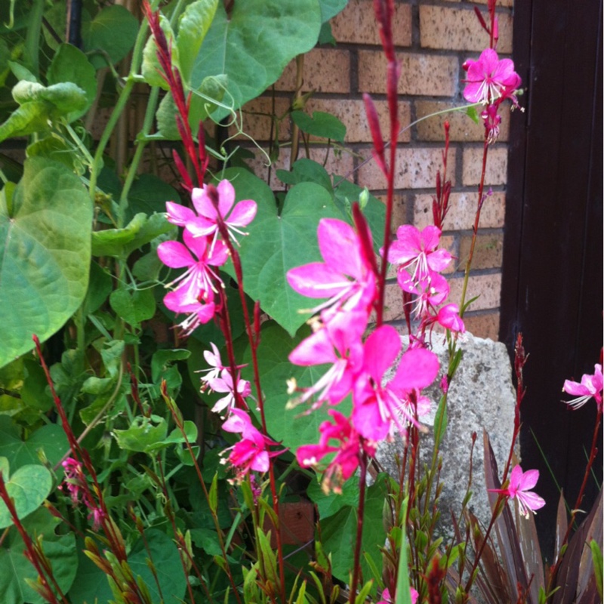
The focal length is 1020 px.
- distance camera the rough stone block at (466, 417)
- 2.10 meters
- From where this photo was taken, how far away is the speckled brick at (284, 164)?
- 2.07 meters
- Tell me the distance from the viewpoint to the spot at pixel (272, 261).
- 1.56 meters
- Can you tell how far the spot at pixel (201, 270) is from the camera?
- 1.02 meters
- Could you estimate how far the spot at pixel (351, 50) is from the camera?
- 2.15 meters
- What depth does the camera see the spot at pixel (76, 355) at?
- 1.52 meters
- Estimate how far the speckled brick at (284, 164) lies from the rough stone block at (466, 417) in the physical scene.
- 0.64 meters
- What is the direct line distance between the spot at pixel (201, 270) and the spot at pixel (272, 261)?
- 0.54 meters
